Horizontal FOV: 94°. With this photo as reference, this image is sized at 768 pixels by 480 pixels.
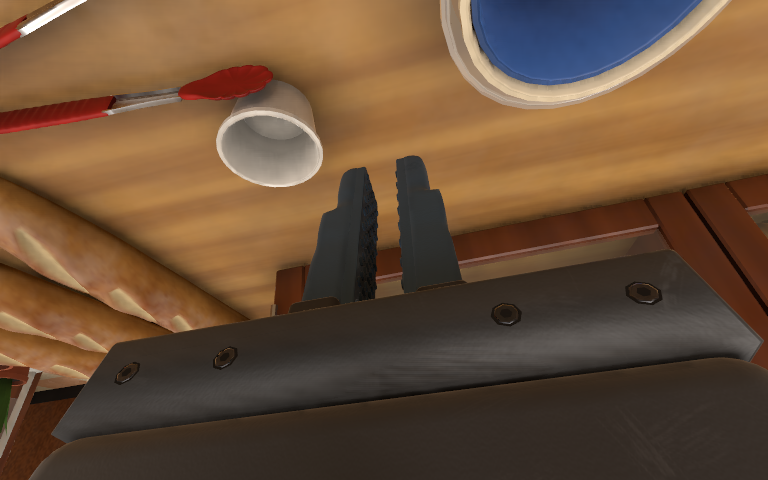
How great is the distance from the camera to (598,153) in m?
0.31

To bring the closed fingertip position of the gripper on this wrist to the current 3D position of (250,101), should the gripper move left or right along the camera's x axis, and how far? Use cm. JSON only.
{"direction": "left", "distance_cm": 7.9}

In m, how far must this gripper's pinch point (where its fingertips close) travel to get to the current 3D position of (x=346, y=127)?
0.13

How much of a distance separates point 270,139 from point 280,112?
6.6cm

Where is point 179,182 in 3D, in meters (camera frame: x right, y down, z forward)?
(-0.168, -0.047, 0.297)

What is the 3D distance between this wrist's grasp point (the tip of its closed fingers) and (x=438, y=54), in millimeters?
122

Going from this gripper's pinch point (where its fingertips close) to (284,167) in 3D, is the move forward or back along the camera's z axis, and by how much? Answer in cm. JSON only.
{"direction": "forward", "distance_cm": 10.6}

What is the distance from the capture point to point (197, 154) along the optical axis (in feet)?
0.90

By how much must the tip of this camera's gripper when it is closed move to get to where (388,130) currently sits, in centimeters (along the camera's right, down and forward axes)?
(0.2, -5.9, 12.0)

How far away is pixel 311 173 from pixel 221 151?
2.22 inches

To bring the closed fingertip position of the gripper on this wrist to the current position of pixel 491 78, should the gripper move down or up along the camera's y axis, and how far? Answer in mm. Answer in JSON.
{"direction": "up", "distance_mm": 45}

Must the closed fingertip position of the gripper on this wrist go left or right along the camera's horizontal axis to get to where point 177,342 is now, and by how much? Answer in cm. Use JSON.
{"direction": "left", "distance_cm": 4.2}

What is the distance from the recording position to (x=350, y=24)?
0.20 metres

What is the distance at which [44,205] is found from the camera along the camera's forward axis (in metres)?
0.29

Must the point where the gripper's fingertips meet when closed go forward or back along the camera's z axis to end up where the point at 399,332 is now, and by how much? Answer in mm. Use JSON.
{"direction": "back", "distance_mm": 90}

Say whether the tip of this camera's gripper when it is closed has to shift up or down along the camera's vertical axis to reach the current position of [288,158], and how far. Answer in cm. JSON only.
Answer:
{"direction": "up", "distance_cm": 3.5}

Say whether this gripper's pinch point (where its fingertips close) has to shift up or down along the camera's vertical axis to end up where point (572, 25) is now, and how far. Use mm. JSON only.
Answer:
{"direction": "up", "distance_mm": 79}

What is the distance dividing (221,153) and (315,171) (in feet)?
0.19

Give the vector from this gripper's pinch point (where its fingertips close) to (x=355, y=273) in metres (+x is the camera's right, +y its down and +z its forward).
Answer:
(-0.009, 0.033, -0.055)

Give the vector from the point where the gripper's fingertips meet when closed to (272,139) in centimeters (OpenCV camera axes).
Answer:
(-8.3, -5.0, 11.5)
